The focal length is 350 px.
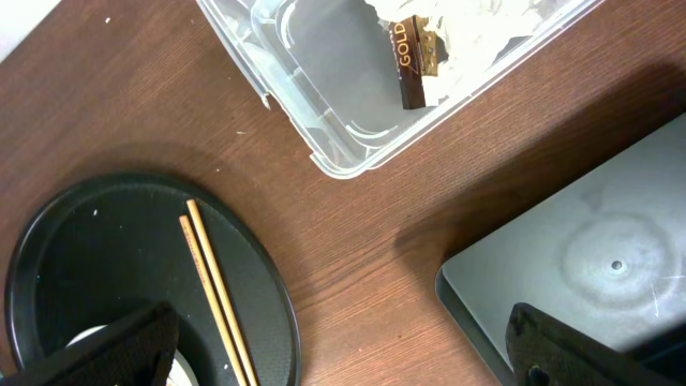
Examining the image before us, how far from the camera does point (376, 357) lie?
34.2 centimetres

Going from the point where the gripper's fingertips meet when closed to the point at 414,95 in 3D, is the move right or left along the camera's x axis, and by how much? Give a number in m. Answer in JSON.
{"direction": "right", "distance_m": 0.059}

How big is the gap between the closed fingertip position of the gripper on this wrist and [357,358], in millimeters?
284

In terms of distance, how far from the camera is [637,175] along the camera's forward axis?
277 mm

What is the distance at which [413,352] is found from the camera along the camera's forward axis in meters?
0.33

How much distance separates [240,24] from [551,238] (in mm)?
308

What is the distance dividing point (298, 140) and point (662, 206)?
12.19 inches

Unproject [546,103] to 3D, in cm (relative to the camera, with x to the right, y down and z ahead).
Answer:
(17.3, -7.4, 28.9)

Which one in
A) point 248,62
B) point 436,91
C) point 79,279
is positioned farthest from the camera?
point 79,279

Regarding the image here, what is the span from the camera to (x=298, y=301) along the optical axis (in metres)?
0.35

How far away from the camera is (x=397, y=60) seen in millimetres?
276

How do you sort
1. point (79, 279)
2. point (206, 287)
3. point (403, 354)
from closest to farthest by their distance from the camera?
1. point (403, 354)
2. point (206, 287)
3. point (79, 279)

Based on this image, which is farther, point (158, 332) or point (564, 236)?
point (564, 236)

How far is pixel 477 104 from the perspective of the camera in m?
0.30

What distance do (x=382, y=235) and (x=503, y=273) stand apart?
112mm

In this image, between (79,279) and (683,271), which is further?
(79,279)

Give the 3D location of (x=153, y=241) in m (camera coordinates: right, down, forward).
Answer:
(-0.202, 0.054, 0.375)

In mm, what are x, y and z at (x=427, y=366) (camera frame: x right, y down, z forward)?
(84, 167, 332)

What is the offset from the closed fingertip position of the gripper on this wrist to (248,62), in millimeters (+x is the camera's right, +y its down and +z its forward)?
(-62, -122, 140)

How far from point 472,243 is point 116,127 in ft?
1.26

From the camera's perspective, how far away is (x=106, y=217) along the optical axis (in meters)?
0.38

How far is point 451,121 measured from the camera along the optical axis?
0.30 meters

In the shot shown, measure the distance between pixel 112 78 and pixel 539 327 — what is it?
17.21 inches

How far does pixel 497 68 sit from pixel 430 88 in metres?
0.06

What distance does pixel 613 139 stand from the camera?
282 millimetres

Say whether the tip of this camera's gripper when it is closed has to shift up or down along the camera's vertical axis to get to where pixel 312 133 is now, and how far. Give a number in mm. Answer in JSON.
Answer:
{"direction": "up", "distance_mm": 77}
